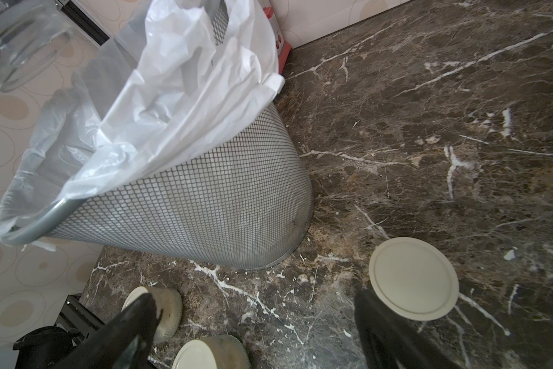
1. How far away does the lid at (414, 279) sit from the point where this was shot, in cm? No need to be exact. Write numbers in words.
Twenty-three centimetres.
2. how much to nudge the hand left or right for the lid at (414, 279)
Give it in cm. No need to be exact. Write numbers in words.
Right: seventeen centimetres.
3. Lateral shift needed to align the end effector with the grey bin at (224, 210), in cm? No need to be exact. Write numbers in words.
Left: three centimetres.
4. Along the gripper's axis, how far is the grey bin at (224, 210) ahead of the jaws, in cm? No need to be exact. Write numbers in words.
Ten centimetres.
